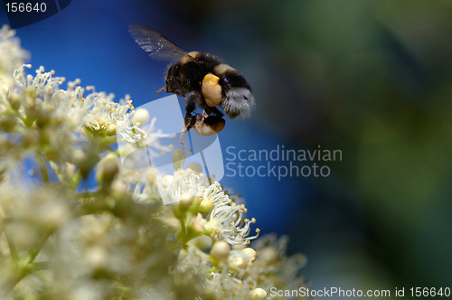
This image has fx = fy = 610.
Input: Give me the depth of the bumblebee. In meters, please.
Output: 0.088 m.
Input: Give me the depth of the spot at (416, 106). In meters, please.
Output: I'd estimate 0.093 m.
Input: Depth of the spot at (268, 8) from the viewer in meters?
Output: It's roughly 0.102 m from the lens.
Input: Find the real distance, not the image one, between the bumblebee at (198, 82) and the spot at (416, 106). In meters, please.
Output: Estimated: 0.034 m.
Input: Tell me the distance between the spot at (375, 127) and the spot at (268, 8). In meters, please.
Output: About 0.027 m.
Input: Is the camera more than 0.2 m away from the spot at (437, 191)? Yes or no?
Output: no
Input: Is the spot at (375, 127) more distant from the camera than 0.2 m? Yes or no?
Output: no
